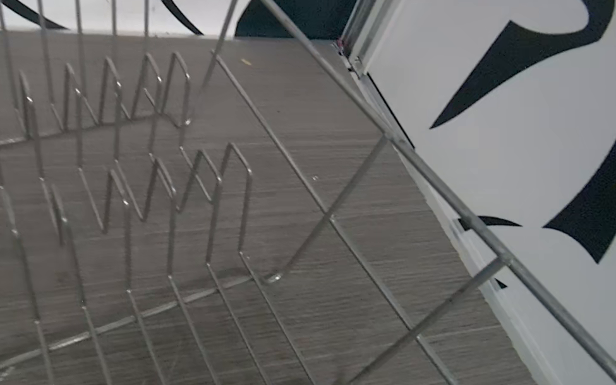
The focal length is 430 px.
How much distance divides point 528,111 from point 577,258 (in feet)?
0.371

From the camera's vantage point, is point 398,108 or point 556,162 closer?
point 556,162

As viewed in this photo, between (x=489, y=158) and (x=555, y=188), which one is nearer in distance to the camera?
(x=555, y=188)

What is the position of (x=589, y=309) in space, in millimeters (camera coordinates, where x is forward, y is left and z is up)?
(369, -193, -82)

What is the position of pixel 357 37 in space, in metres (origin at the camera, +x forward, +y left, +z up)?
(0.551, -0.049, 0.169)

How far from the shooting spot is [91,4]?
410 mm

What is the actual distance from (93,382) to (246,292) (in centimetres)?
10.9

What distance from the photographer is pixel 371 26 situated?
543 mm

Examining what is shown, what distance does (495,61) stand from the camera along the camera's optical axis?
433mm

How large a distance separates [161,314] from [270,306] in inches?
2.81

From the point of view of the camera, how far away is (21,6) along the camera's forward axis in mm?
379

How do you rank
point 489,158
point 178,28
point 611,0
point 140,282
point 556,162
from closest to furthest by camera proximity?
point 140,282 < point 611,0 < point 556,162 < point 489,158 < point 178,28

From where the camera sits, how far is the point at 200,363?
0.234m

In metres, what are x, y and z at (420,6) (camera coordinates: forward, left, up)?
(0.508, -0.107, 0.179)

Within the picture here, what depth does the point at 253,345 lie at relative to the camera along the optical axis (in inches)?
10.01

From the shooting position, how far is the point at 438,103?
48.8 centimetres

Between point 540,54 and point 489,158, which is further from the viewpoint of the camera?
point 489,158

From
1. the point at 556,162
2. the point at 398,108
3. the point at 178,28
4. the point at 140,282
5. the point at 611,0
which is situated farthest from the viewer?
the point at 398,108

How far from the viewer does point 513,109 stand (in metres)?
0.419

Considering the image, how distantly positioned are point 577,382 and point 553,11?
25.8 centimetres

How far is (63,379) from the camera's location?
0.647ft

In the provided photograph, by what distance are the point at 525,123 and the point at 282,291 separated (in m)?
0.249

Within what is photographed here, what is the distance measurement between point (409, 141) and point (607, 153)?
18.9cm
